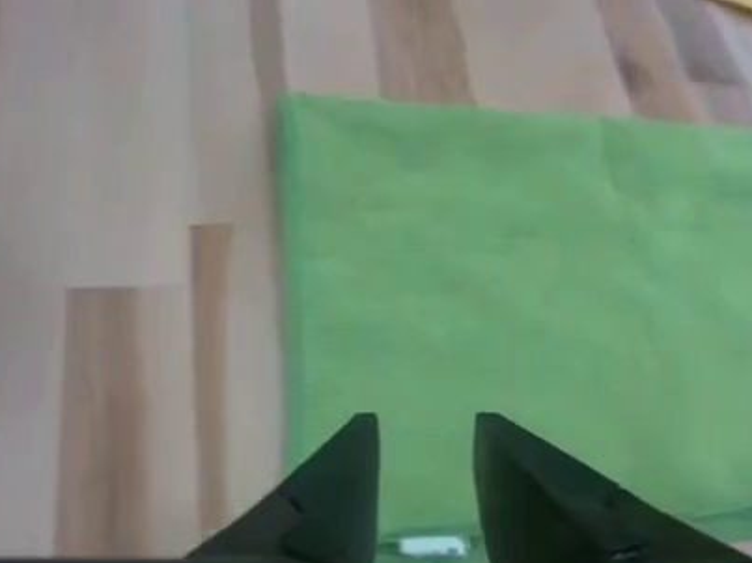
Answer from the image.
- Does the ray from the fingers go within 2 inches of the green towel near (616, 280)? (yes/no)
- No.
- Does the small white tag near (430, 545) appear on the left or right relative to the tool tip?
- Right.
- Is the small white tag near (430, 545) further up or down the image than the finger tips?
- Down.
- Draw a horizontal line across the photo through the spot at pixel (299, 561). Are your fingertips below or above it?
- Above.
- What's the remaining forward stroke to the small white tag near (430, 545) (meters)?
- 0.071 meters.
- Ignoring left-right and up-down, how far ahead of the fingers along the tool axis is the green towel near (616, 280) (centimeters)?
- 16.1 centimeters.
